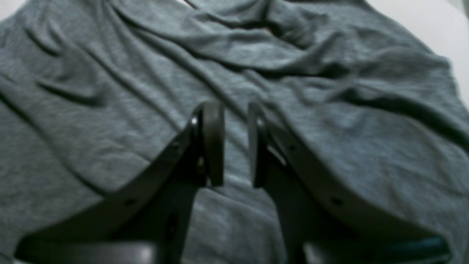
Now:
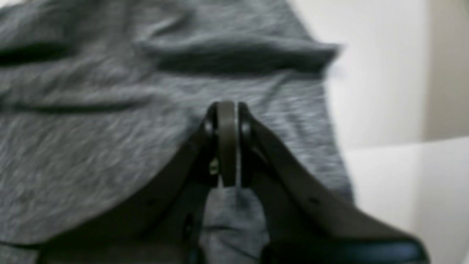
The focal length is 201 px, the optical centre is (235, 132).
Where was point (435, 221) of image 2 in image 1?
out of view
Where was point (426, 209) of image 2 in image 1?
out of view
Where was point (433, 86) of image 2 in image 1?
out of view
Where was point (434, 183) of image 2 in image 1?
out of view
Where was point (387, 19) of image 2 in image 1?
[450, 59]
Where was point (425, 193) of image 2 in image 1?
out of view
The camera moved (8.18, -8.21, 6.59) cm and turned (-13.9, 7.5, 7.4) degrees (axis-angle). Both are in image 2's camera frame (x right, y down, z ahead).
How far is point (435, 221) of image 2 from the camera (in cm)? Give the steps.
Same point in image 1: out of view, so can't triangulate
Depth by eye ≈ 15.7 cm
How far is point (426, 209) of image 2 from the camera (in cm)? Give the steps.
Same point in image 1: out of view, so can't triangulate
Depth by eye ≈ 15.7 cm
